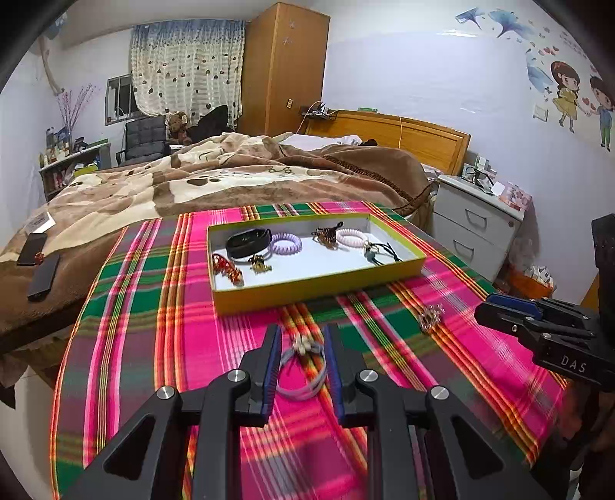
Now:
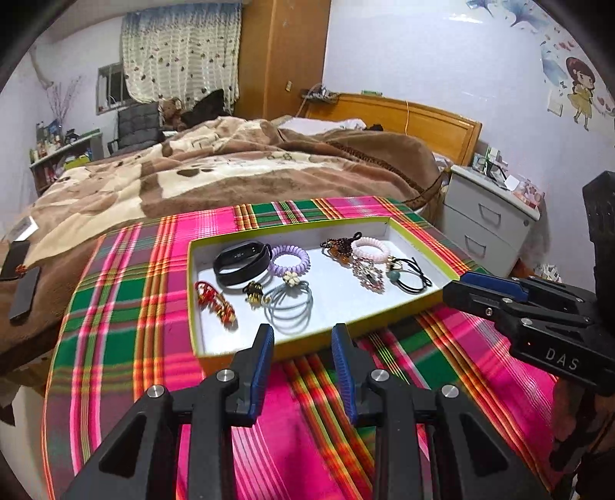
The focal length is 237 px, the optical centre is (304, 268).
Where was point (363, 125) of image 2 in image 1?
[360, 141]
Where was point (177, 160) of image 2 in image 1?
[185, 171]
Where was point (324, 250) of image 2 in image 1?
[314, 238]
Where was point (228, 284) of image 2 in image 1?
[237, 257]
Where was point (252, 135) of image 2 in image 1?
[255, 150]
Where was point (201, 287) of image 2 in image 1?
[216, 257]
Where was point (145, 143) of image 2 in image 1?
[152, 155]
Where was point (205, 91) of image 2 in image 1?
[209, 107]
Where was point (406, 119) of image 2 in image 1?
[399, 134]
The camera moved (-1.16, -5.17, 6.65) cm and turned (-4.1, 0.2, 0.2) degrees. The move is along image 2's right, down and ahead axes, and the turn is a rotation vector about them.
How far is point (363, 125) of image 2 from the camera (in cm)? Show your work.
Same point in image 1: (360, 141)
Lens distortion: too large to triangulate
Depth by eye ≈ 132.8 cm
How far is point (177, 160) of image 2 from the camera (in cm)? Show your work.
Same point in image 1: (185, 171)
Lens distortion: too large to triangulate
Depth by eye ≈ 80.6 cm
